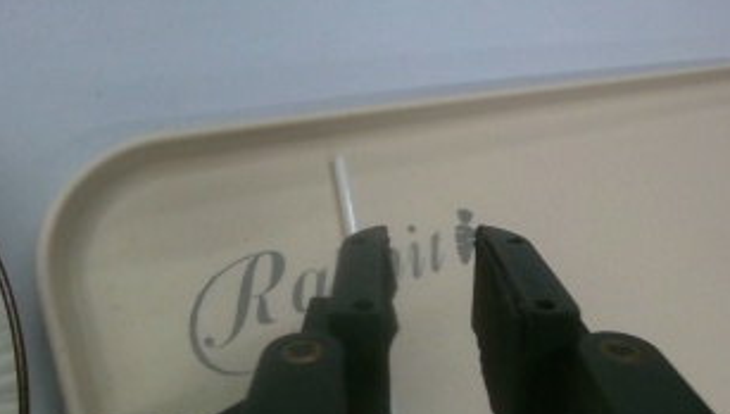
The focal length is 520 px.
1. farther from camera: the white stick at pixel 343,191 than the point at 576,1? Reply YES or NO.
NO.
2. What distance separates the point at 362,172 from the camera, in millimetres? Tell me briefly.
From the viewpoint of this photo, the point at 362,172 is 170 millimetres away.
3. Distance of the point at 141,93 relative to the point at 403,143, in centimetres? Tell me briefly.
The distance of the point at 403,143 from the point at 141,93 is about 8.3 centimetres.
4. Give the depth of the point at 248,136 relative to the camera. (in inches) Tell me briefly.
The point at 248,136 sits 5.9 inches from the camera.
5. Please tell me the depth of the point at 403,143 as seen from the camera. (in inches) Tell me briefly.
The distance between the lens and the point at 403,143 is 7.1 inches.
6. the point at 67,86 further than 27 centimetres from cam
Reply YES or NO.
NO.
